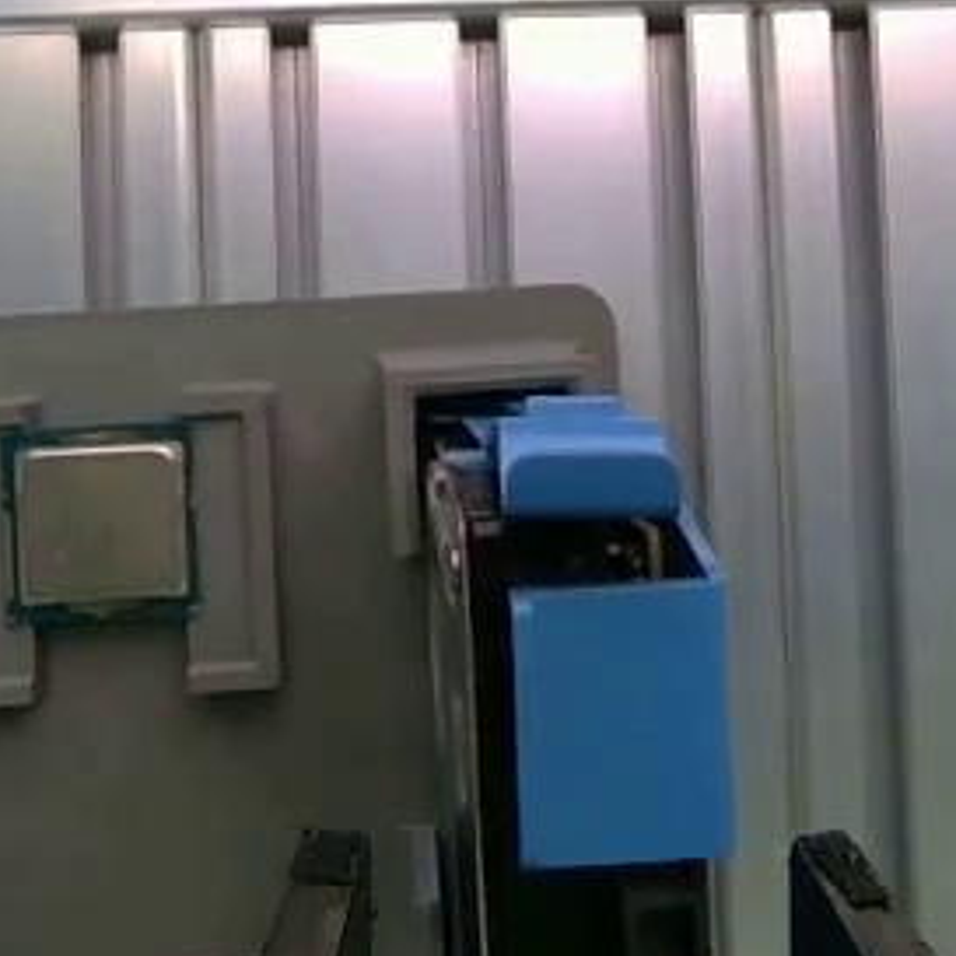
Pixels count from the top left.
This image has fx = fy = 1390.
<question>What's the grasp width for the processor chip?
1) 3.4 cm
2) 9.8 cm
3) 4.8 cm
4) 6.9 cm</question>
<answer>1</answer>
